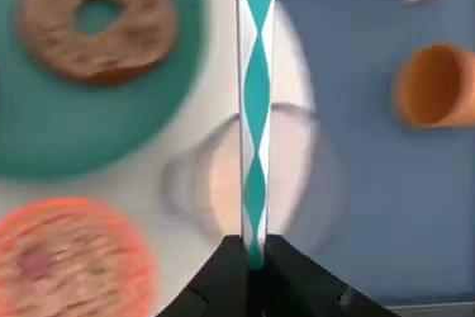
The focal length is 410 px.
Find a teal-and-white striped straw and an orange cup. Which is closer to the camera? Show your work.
Teal-and-white striped straw: pixel (255, 19), depth ≈ 8.1 cm
Orange cup: pixel (457, 89), depth ≈ 38.2 cm
Depths: 8.1 < 38.2
Closer: teal-and-white striped straw
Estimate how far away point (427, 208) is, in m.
0.44
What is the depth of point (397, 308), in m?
0.40
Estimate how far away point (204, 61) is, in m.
0.35
